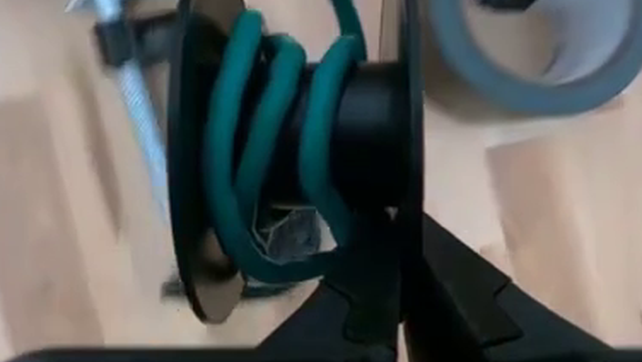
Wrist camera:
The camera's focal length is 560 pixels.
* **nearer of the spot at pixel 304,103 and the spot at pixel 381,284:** the spot at pixel 381,284
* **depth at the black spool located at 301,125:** 106 millimetres
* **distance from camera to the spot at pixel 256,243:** 109 millimetres
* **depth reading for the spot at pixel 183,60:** 100 millimetres
